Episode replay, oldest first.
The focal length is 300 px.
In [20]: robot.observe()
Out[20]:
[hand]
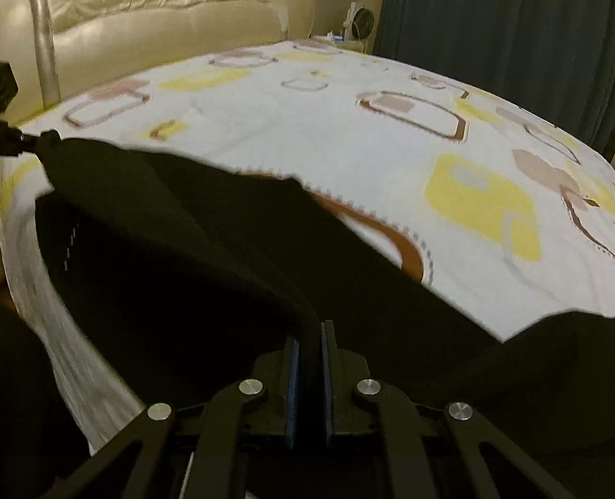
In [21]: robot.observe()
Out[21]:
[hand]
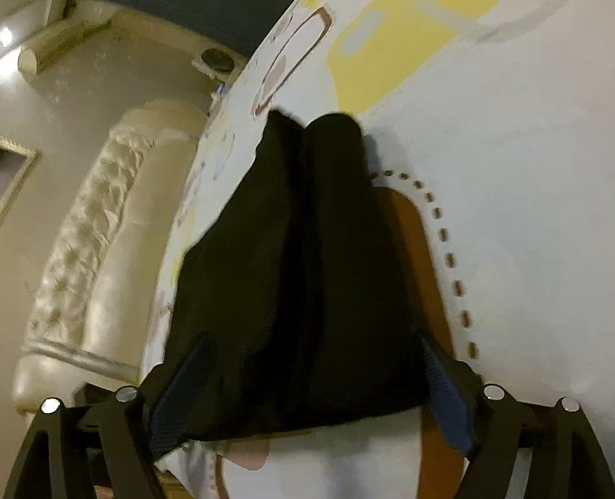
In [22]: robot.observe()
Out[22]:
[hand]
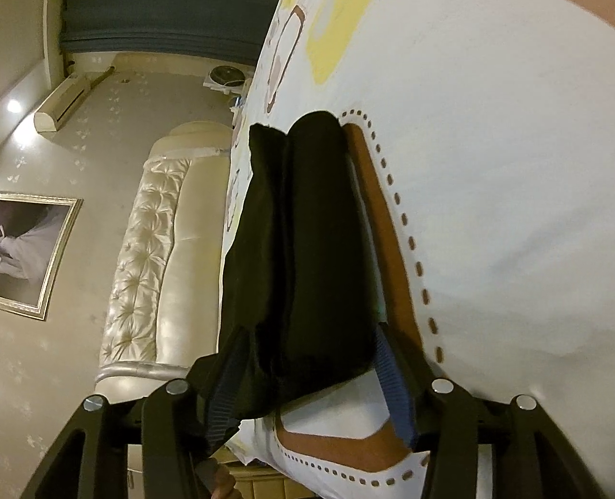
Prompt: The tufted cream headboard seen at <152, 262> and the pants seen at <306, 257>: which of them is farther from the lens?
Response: tufted cream headboard

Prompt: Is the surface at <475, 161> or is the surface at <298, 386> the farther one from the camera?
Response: surface at <298, 386>

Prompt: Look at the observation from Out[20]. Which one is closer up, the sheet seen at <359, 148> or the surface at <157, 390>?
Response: surface at <157, 390>

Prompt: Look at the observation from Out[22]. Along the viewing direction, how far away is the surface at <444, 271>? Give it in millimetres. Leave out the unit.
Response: 99

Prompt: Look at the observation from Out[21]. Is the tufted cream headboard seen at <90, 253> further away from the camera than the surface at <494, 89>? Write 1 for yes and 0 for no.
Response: 1

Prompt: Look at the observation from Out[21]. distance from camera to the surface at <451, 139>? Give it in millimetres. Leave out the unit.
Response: 126

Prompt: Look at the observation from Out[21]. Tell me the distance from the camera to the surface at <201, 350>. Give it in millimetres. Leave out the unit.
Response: 94

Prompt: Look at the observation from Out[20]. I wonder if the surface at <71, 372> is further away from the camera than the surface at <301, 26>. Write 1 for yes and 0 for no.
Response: 0

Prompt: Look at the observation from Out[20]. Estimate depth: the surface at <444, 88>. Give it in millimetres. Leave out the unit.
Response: 877

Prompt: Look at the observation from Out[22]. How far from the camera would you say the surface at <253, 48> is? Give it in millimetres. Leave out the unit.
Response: 2404

